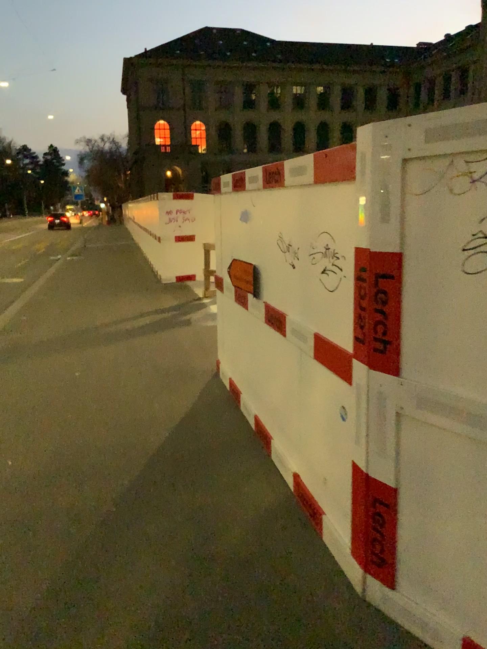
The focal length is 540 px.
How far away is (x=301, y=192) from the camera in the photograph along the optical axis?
305 cm

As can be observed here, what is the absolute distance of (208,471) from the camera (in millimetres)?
3787

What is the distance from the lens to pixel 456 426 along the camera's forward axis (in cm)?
201

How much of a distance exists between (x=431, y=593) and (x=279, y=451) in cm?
165

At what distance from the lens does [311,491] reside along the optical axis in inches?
123

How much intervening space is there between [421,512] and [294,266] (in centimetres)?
156

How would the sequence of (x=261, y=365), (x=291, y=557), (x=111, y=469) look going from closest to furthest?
(x=291, y=557) < (x=111, y=469) < (x=261, y=365)

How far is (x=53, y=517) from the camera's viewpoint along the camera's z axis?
3.28 meters

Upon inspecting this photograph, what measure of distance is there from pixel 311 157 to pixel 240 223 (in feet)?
5.84

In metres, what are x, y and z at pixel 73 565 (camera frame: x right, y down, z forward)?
(-0.88, 1.30, 2.84)

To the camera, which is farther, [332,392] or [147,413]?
[147,413]

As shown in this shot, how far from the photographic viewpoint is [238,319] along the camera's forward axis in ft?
15.5

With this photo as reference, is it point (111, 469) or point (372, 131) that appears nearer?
point (372, 131)

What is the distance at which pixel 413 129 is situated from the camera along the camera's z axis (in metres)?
1.97

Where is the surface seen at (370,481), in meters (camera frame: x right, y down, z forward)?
(0.57, 0.73, 2.41)

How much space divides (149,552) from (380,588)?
1.22 metres

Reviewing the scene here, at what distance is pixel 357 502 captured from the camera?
2486 mm

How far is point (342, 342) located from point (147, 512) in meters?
1.64

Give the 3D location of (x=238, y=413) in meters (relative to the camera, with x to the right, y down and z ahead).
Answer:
(-0.04, 0.84, 4.76)

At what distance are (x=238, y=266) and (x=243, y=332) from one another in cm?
56

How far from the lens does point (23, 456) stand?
13.4ft

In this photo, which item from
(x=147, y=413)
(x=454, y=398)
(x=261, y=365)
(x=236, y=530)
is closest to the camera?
(x=454, y=398)

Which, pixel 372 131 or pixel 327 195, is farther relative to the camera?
pixel 327 195
